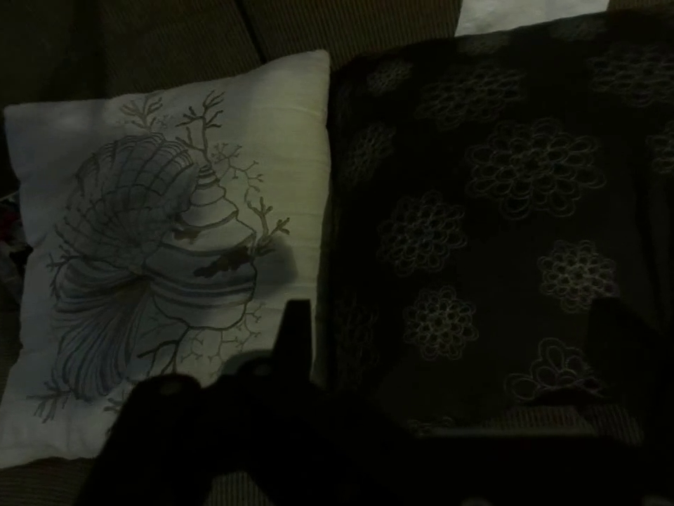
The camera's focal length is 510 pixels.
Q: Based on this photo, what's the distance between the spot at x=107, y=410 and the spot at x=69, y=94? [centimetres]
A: 38.6 centimetres
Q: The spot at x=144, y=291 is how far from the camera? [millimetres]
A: 520 millimetres
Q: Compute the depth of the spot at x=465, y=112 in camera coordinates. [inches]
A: 17.6 inches
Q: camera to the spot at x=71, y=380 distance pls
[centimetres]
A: 53.3 centimetres
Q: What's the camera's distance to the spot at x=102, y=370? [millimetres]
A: 516 millimetres
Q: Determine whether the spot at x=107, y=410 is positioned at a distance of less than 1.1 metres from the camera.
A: yes
